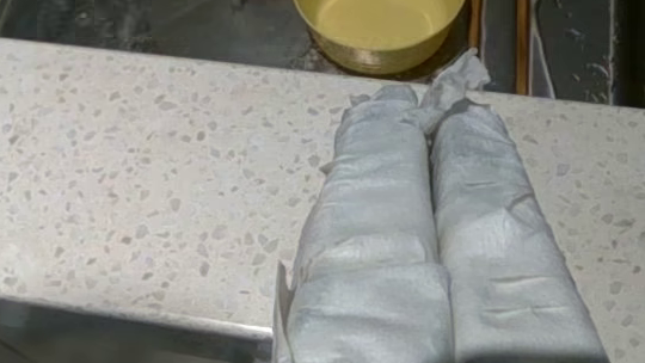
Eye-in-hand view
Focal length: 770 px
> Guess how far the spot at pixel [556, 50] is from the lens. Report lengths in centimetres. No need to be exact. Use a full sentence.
From the lens, the spot at pixel [556, 50] is about 53 centimetres away.
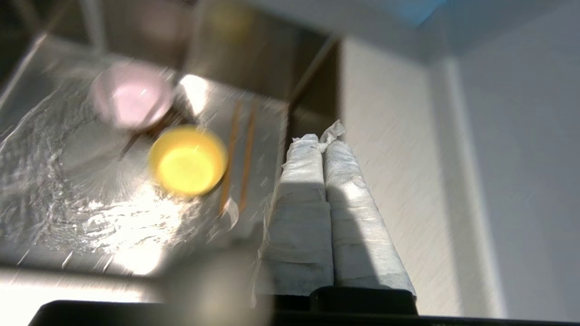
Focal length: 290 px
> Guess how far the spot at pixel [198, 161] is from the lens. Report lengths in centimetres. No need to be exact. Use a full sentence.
From the lens, the spot at pixel [198, 161] is about 54 centimetres away.
